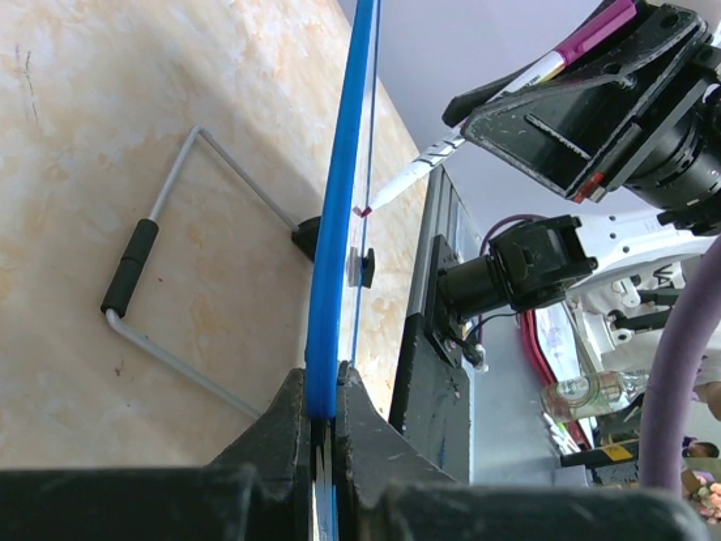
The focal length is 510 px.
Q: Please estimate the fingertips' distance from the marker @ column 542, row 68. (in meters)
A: About 0.21 m.
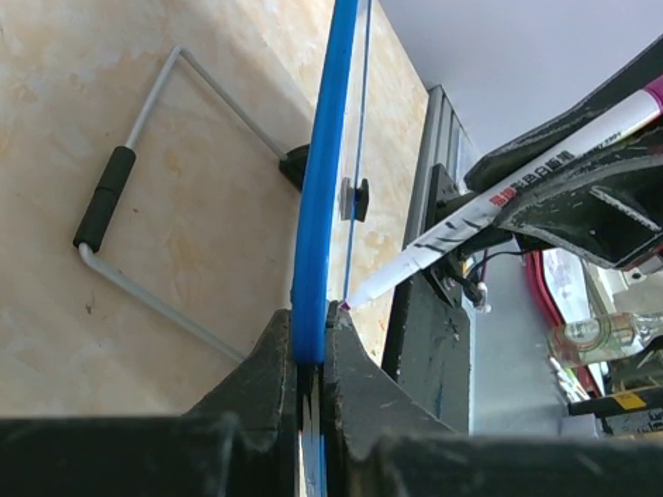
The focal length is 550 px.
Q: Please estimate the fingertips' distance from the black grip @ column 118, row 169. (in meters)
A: About 0.14 m.
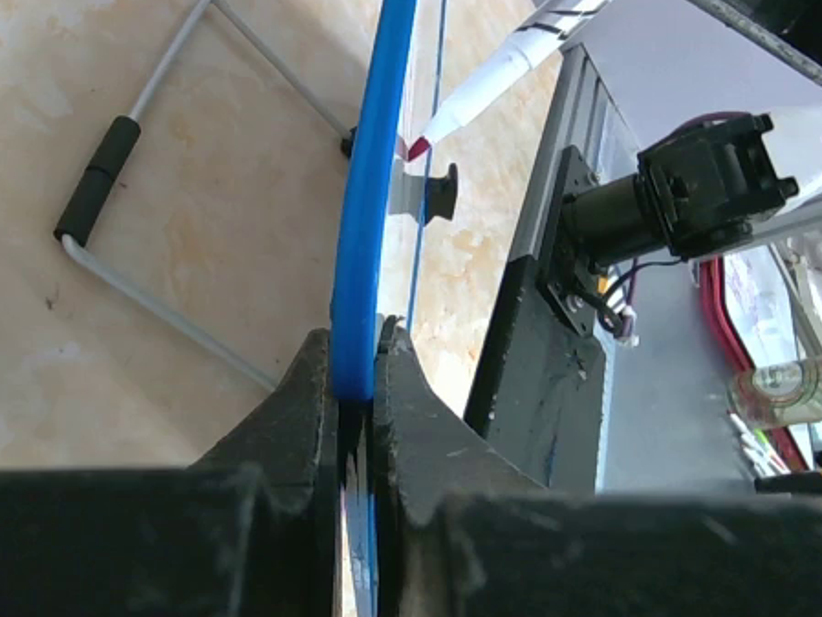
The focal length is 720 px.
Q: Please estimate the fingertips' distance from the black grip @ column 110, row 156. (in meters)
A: About 0.14 m.
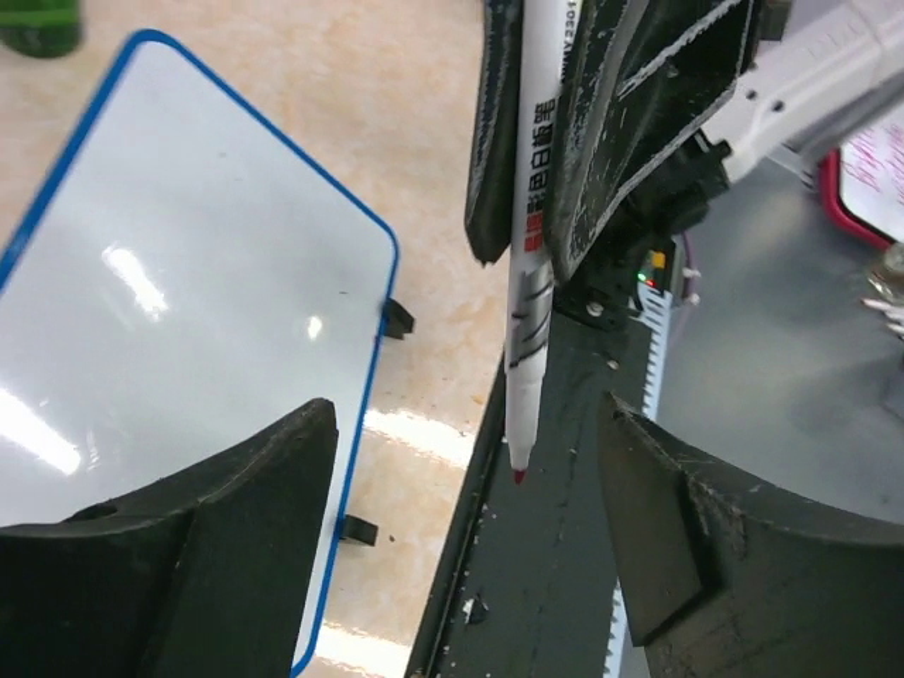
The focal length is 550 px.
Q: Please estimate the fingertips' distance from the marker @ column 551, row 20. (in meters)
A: About 0.09 m.
